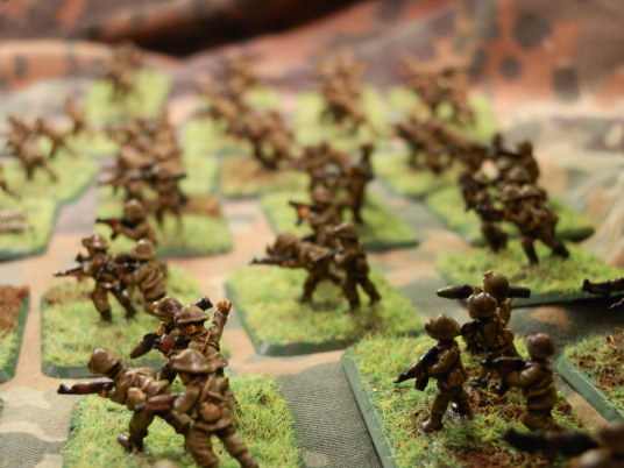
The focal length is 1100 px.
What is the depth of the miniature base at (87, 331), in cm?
21.3
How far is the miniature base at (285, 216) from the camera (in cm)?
27.9
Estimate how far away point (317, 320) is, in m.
0.22
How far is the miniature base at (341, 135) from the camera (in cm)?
38.9
